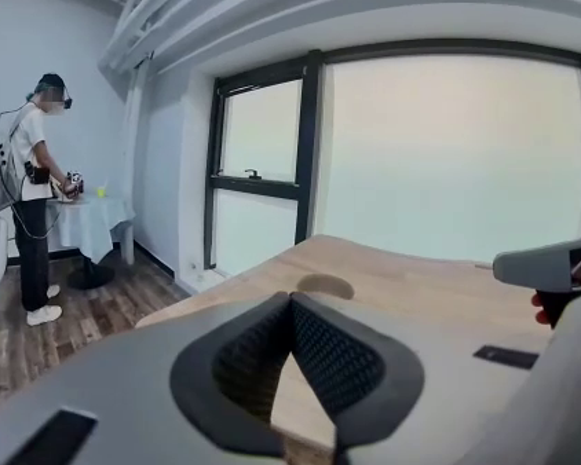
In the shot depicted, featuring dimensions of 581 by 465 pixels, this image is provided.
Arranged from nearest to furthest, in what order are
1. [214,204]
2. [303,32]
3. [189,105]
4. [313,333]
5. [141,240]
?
[313,333] → [303,32] → [189,105] → [214,204] → [141,240]

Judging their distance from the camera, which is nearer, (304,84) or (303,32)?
(303,32)

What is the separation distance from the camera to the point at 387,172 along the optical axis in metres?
1.008

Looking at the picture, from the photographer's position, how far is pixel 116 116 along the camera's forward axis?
1.472m

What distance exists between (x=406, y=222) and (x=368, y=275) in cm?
62.1

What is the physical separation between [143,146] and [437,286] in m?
2.390

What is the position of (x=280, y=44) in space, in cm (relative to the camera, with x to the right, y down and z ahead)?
(-5.7, -107.4, 88.7)

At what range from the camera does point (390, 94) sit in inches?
35.08

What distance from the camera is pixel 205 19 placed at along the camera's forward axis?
0.836 meters

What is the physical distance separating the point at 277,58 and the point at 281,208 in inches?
40.14

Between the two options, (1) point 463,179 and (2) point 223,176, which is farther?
(2) point 223,176

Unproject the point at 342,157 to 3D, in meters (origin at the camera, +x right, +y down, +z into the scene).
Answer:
(0.302, -0.425, 1.119)

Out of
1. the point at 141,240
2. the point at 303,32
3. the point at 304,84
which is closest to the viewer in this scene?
the point at 303,32

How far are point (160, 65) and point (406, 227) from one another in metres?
2.457

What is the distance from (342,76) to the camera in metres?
0.991

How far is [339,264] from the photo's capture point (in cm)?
62.5

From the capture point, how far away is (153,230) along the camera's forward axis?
5.742 feet

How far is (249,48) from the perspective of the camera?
3.057 feet

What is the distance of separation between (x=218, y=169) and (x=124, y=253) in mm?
1275

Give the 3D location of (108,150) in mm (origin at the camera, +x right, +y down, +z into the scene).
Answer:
(-1790, -707, 1510)

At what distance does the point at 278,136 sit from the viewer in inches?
50.32

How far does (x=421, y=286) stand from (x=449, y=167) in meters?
0.714

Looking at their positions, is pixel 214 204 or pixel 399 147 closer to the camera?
pixel 399 147
